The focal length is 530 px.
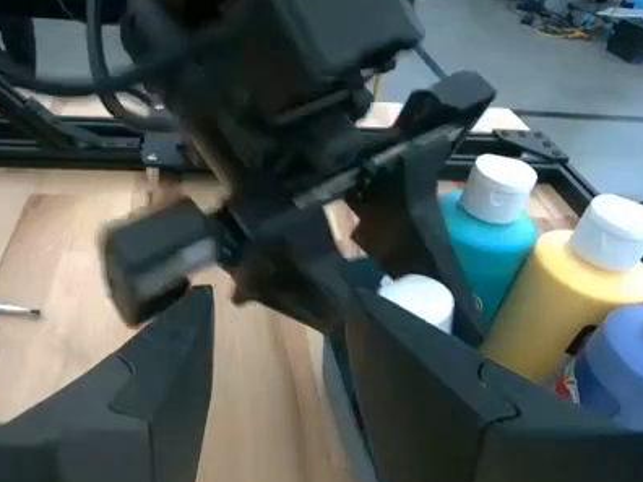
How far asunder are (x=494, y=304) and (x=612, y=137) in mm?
3013

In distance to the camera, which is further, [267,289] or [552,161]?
[552,161]

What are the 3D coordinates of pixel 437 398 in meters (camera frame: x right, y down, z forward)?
(0.014, 0.020, 0.068)

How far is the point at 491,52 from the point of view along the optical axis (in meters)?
3.71

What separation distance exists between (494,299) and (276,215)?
0.453ft

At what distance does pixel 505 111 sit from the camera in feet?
2.36

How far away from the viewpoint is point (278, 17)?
0.507 ft

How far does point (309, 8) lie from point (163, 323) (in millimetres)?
108

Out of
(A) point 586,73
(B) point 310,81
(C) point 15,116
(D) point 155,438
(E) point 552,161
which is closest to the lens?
(D) point 155,438

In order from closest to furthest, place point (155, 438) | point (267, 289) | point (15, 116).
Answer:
1. point (155, 438)
2. point (267, 289)
3. point (15, 116)

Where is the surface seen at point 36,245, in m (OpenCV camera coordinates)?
(-0.228, 0.004, 0.393)

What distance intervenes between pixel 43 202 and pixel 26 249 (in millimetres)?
65

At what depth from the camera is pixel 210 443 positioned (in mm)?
294

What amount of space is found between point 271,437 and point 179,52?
0.22 meters

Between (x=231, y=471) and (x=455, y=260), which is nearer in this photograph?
(x=455, y=260)

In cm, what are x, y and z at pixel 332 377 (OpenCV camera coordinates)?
(0.5, 7.9, 30.8)

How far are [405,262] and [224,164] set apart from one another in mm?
84

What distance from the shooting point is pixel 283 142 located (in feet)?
0.63

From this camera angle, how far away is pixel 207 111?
0.19 m

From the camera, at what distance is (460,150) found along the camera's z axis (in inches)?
23.81

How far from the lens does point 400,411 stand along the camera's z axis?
79mm

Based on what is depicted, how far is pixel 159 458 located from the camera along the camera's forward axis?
0.206 ft

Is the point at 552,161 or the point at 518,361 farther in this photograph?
the point at 552,161
